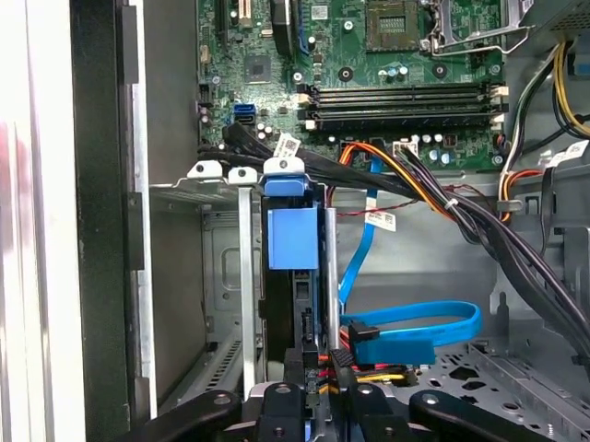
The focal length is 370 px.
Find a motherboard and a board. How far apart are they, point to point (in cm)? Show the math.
Motherboard: at (330, 73), depth ≈ 29.6 cm
Board: at (226, 71), depth ≈ 29.8 cm
Difference in the image plane ≈ 8.5 cm
Depth difference = 29.8 − 29.6 = 0.2 cm
Straight-line distance = √(difference in the image plane² + depth difference²) = √(8.5² + 0.2²) = 8.5 cm
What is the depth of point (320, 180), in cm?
23.6
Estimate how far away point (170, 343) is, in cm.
21.0
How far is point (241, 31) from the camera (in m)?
0.298
